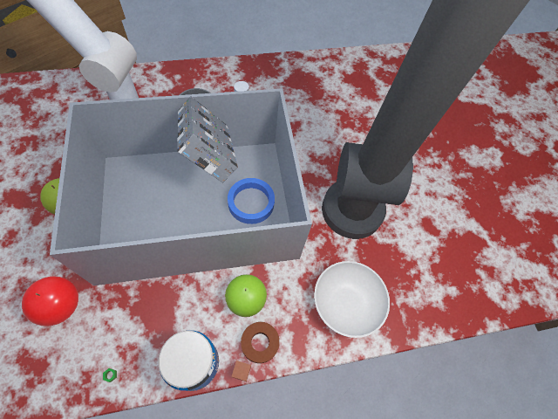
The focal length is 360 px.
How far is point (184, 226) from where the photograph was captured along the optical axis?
2.465 feet

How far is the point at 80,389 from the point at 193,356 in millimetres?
223

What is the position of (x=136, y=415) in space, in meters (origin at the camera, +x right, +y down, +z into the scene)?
(-0.466, 0.672, 1.182)

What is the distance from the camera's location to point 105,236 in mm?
730

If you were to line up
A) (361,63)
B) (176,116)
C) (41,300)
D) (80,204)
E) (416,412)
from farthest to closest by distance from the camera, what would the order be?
(416,412)
(361,63)
(176,116)
(80,204)
(41,300)

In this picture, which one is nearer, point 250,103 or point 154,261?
point 154,261

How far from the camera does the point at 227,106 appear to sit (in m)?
0.733

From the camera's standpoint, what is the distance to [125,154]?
2.669ft

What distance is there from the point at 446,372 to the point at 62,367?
1236 mm

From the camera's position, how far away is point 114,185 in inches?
30.88

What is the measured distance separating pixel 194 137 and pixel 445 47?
1.179 ft

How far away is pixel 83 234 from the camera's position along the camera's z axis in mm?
648

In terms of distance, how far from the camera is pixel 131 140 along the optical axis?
30.63 inches

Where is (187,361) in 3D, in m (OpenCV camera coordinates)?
(-0.140, 0.232, 0.551)

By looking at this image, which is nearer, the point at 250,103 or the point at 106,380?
the point at 106,380

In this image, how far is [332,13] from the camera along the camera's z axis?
2201 mm

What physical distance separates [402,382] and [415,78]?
1.191 metres
